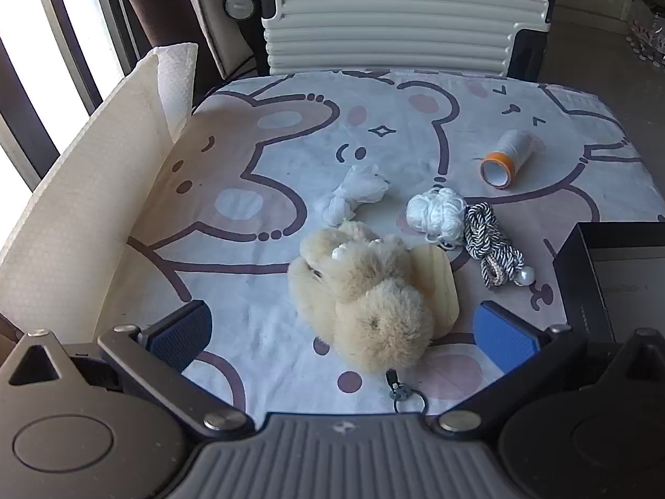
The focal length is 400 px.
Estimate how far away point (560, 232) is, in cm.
41.4
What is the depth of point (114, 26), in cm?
53.9
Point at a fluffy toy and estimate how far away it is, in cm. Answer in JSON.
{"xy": [354, 292], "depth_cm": 30.7}
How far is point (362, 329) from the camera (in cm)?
29.5
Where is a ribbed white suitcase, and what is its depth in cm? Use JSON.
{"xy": [333, 6], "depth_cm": 56.3}
